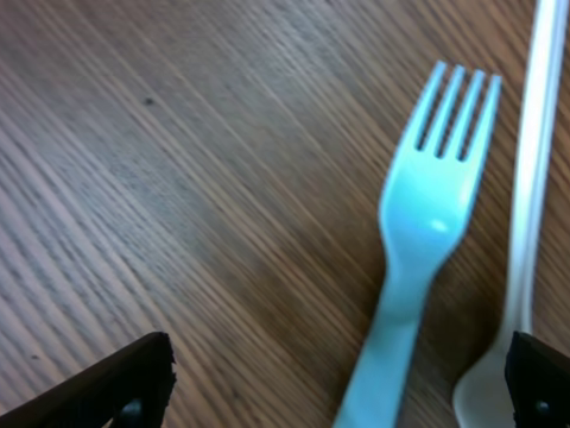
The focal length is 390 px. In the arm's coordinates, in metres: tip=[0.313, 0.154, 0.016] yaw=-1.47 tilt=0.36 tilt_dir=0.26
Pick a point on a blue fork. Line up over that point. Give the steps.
Blue fork: pixel (434, 178)
Where the gripper would land: (343, 312)
Offset right in the image ≈ 0.026 m
Offset up in the image ≈ 0.043 m
Image right, in the arm's axes = (cos(yaw), sin(yaw)) = (cos(-1.47), sin(-1.47)) = (0.101, -0.995)
Image up, in the arm's axes = (-sin(yaw), cos(yaw)) = (0.995, 0.101)
Move = offset right * image right + offset up * image up = 0.026 * (0.101, -0.995) + 0.043 * (0.995, 0.101) = (0.045, -0.022) m
Goal = tip + move = (0.313, 0.154) + (0.045, -0.022) = (0.358, 0.132) m
Length of the move = sqrt(0.045^2 + (-0.022)^2) = 0.050 m
Lined up before the move (within 0.02 m)? 0.050 >= 0.02, so no
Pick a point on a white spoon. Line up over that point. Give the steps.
White spoon: pixel (550, 19)
Where the gripper would land: (343, 312)
Offset right in the image ≈ 0.058 m
Offset up in the image ≈ 0.089 m
Image right, in the arm's axes = (cos(yaw), sin(yaw)) = (cos(-1.47), sin(-1.47)) = (0.101, -0.995)
Image up, in the arm's axes = (-sin(yaw), cos(yaw)) = (0.995, 0.101)
Move = offset right * image right + offset up * image up = 0.058 * (0.101, -0.995) + 0.089 * (0.995, 0.101) = (0.094, -0.049) m
Goal = tip + move = (0.313, 0.154) + (0.094, -0.049) = (0.407, 0.105) m
Length of the move = sqrt(0.094^2 + (-0.049)^2) = 0.106 m
Lined up before the move (within 0.02 m)? 0.106 >= 0.02, so no
